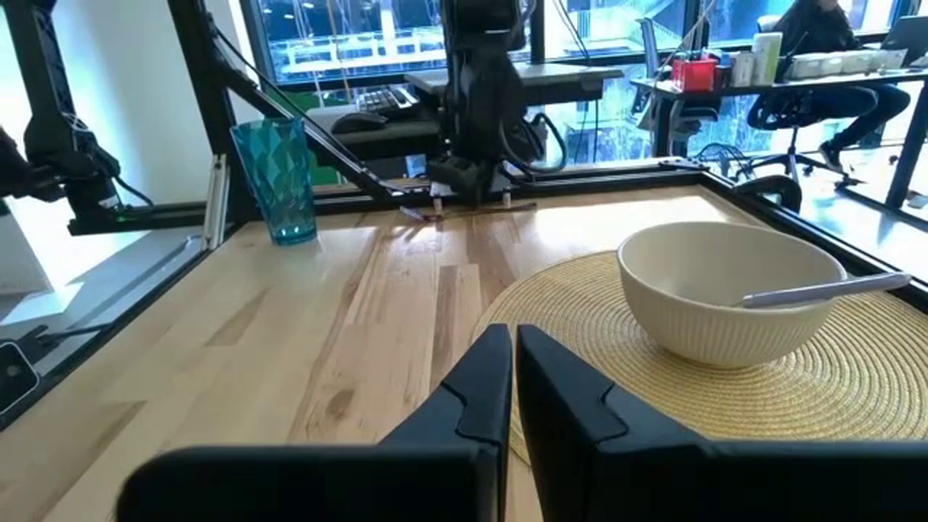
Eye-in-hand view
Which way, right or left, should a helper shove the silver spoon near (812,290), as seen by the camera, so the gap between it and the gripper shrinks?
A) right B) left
B) left
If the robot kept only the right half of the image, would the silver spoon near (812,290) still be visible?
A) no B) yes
B) yes
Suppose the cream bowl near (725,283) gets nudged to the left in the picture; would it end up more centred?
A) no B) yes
B) yes
